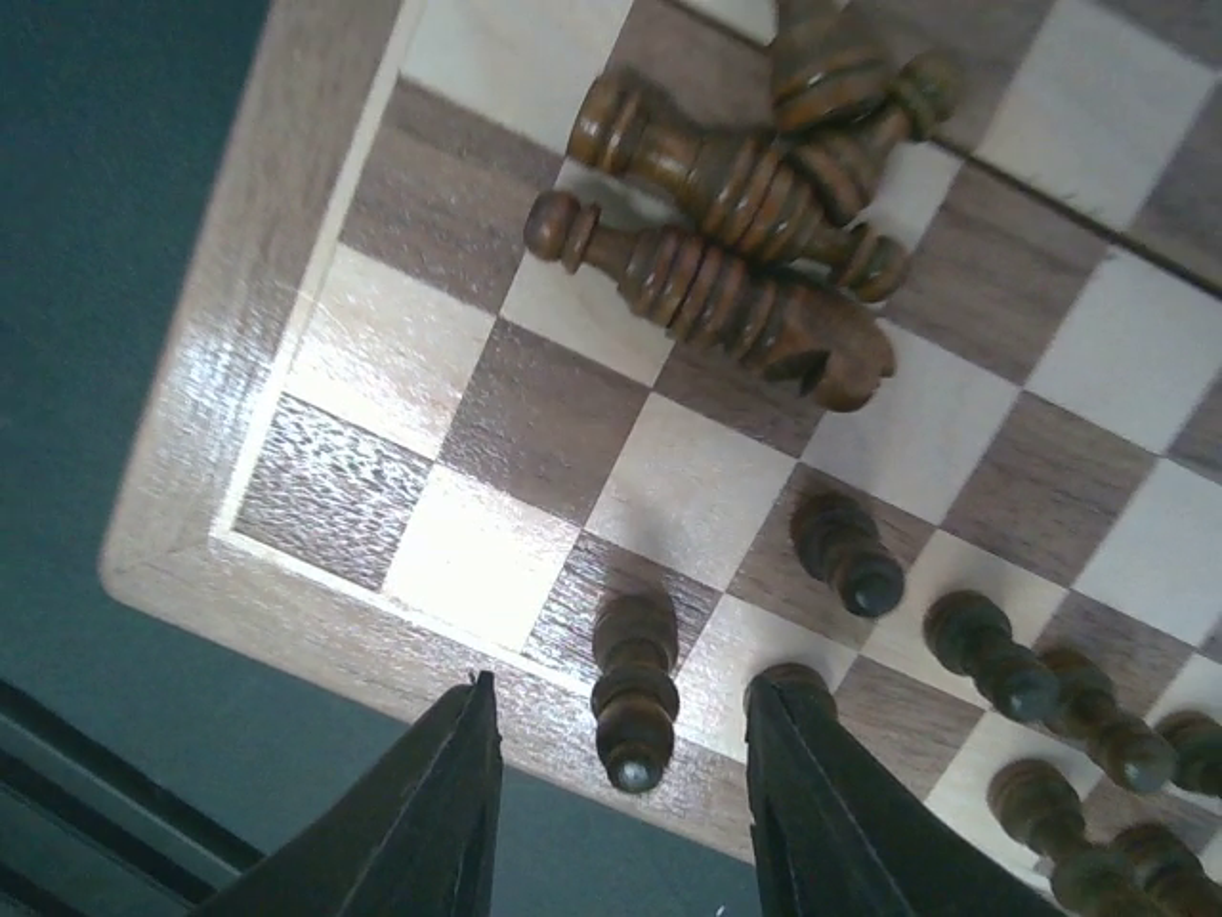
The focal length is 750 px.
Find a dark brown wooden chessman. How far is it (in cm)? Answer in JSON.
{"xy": [791, 329], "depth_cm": 11.8}
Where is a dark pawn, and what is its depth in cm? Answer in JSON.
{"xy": [634, 702], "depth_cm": 11.7}
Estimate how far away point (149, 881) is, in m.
0.193
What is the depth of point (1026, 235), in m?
0.129
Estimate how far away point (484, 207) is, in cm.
12.8
